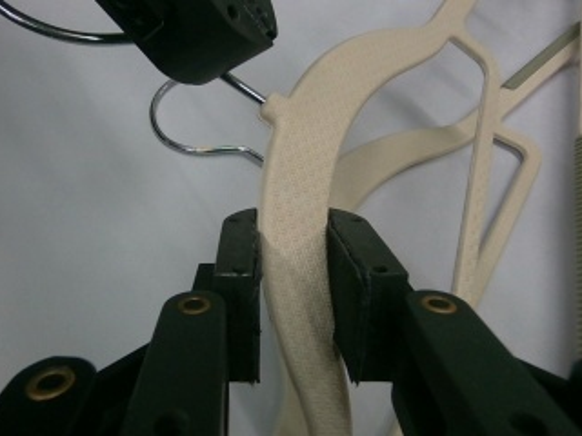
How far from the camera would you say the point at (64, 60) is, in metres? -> 0.176 metres.
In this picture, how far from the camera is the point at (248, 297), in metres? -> 0.068 metres.
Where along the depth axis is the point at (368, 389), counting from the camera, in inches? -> 4.8 inches.
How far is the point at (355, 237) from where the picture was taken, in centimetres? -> 8.1 centimetres.
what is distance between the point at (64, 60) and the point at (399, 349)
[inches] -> 7.5 inches.
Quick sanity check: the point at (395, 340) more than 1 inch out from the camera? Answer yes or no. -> Yes.
